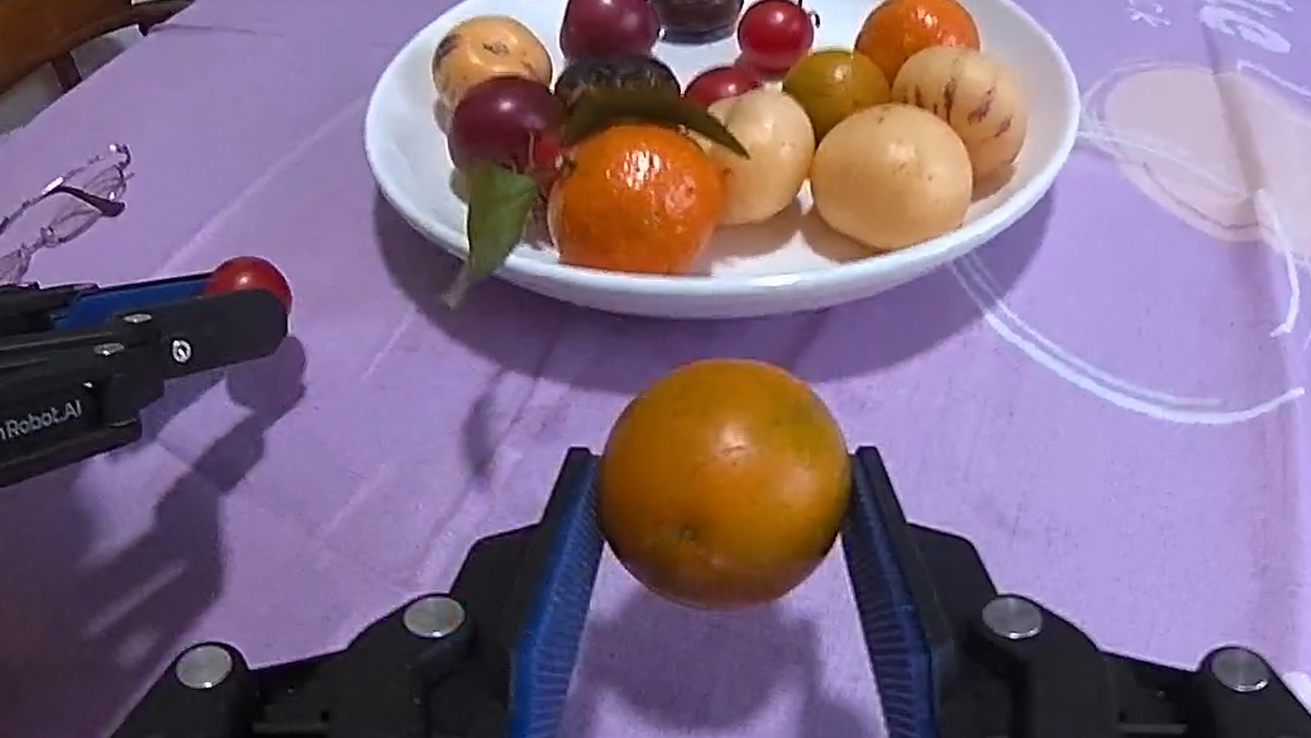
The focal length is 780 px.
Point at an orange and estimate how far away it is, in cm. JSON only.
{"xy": [728, 465], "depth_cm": 10.3}
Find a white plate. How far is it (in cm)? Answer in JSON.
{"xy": [833, 271], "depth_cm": 18.1}
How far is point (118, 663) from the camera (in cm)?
14.1
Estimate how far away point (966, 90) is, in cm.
21.7
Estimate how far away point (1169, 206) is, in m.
0.258
